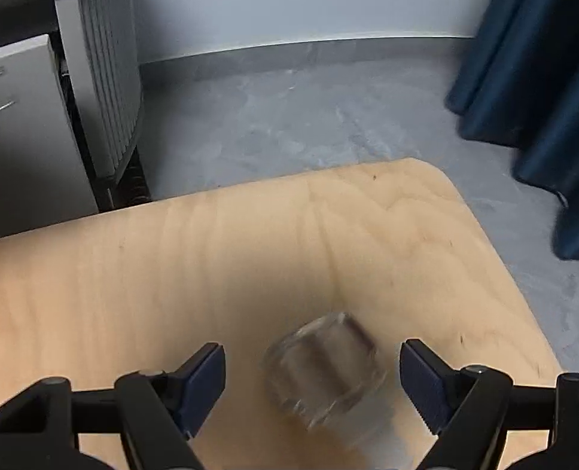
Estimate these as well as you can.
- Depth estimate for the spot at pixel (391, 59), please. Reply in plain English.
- The range from the camera to the spot at pixel (391, 59) is 96.3 centimeters.
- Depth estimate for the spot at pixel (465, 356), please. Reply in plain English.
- The range from the camera to the spot at pixel (465, 356) is 20.7 centimeters.
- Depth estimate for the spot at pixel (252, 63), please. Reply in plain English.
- The range from the camera to the spot at pixel (252, 63) is 88.0 centimeters.
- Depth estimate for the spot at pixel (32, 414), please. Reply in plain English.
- The range from the camera to the spot at pixel (32, 414) is 6.9 centimeters.
